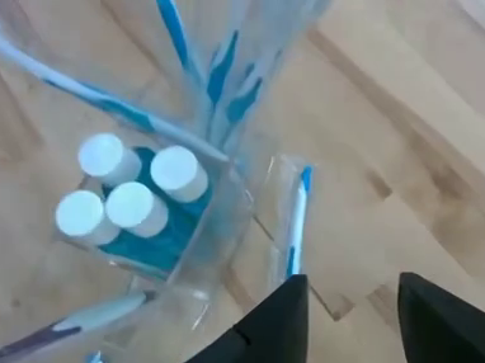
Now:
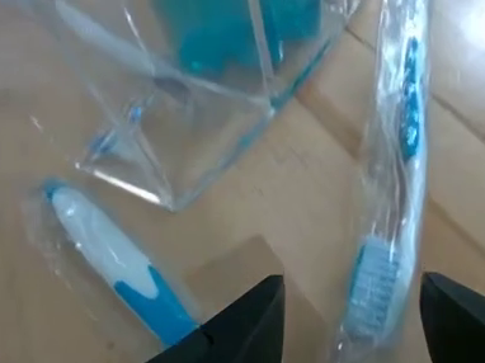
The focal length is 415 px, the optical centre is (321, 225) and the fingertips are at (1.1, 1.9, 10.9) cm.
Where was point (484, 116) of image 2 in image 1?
[331, 296]
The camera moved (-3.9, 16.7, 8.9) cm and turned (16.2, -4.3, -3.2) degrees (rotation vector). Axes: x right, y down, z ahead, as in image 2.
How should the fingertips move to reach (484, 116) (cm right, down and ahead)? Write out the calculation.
Same point in image 1: (331, 296)
Lens distortion: small
Corrected for the turn = (331, 296) rotated by (-16.2, 4.3, 3.2) degrees = (357, 429)
Disparity in y = 429 - 116 = 313 px
Pixels from centre = 429 - 225 = 204 px
Depth = (focal length × move down - pixels from centre × move ahead) / disparity = (415 × 16.7 - 204 × 8.9) / 313 = (6930.5 - 1815.6) / 313 = 5114.9 / 313 = 16.3 cm
Right of the camera = (x - centre x) × depth / focal length = (484 - 321) × 16.3 / 415 = 6.4 cm
Down from the camera = (y - centre y) × depth / focal length = (116 - 225) × 16.3 / 415 = -4.3 cm
Offset = (right, down, depth) - fingertips = (6.4, -4.3, 16.3) - (1.1, 1.9, 10.9) = (5.3, -6.2, 5.4) cm
Between the fingers? no
